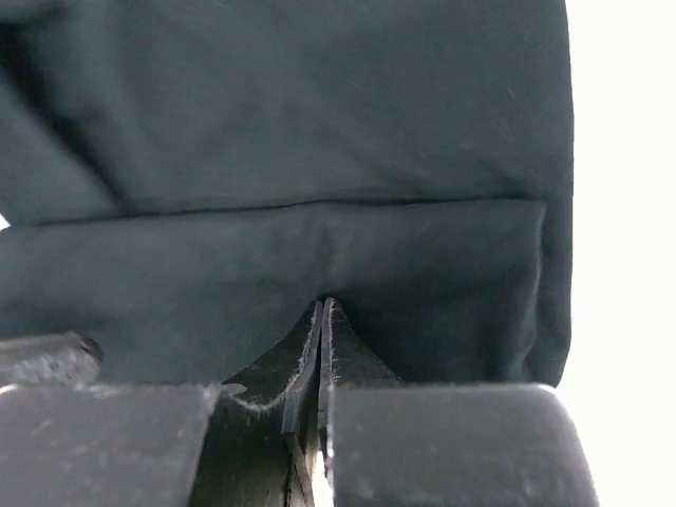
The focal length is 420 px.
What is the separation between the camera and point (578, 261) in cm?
12.2

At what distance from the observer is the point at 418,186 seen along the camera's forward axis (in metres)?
0.127

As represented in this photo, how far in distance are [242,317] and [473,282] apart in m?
0.083

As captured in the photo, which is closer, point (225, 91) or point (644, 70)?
point (644, 70)

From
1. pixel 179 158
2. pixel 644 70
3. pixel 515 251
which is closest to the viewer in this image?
pixel 644 70

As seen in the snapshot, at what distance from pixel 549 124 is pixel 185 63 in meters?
0.110

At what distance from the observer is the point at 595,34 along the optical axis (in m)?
0.099

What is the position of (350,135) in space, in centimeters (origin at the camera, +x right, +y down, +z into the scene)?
(0.3, -3.6, 12.5)

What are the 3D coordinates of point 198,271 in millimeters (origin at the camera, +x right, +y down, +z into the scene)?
(-52, 6, 154)

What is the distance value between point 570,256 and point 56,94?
182 millimetres

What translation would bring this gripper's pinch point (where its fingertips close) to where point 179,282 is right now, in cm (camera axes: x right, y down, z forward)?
(-5.5, -0.9, 0.8)

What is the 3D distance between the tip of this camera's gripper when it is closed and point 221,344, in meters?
0.044

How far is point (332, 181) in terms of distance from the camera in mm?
133

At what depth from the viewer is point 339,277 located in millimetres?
137

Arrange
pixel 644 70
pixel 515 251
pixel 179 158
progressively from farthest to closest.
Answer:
1. pixel 179 158
2. pixel 515 251
3. pixel 644 70

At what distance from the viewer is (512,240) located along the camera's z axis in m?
0.121

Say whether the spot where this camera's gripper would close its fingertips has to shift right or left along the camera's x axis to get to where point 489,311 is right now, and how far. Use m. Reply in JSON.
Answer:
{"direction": "right", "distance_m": 0.052}

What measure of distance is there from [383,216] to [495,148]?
0.037 meters

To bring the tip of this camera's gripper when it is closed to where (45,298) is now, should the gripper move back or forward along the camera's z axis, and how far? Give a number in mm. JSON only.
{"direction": "forward", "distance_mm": 22}

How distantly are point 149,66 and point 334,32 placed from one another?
65 millimetres

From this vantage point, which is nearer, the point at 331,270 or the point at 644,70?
the point at 644,70

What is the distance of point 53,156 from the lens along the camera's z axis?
15.5 cm

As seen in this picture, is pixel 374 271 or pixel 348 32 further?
pixel 374 271

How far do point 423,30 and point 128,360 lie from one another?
0.162 m

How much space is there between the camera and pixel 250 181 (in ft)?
0.464

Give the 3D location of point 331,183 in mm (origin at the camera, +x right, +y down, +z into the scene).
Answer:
(-3, -23, 134)

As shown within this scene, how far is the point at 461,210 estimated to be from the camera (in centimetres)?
12.4
